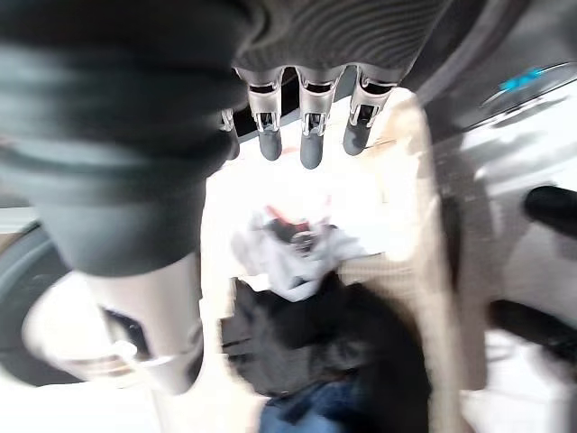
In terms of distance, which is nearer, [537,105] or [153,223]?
[153,223]

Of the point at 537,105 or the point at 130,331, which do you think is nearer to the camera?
the point at 130,331

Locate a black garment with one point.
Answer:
[316,347]

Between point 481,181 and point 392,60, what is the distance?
634mm

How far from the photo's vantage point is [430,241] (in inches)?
11.30

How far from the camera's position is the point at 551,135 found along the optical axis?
1.674 feet

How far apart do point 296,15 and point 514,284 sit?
698 mm

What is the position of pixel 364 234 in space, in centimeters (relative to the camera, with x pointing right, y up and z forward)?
(9.9, -0.4, 31.3)

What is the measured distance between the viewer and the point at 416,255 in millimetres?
297

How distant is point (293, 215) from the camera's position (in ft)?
1.16

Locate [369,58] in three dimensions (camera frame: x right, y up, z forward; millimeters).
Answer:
(26, 47, 78)

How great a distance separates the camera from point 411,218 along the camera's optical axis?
0.29 m

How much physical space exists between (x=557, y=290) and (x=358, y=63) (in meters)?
0.68

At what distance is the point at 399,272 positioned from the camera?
1.017 feet

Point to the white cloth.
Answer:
(293, 256)

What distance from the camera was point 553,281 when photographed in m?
0.52

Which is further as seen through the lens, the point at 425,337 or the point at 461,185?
the point at 461,185

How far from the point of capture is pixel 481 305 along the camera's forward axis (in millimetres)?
586

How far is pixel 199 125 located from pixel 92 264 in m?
0.04
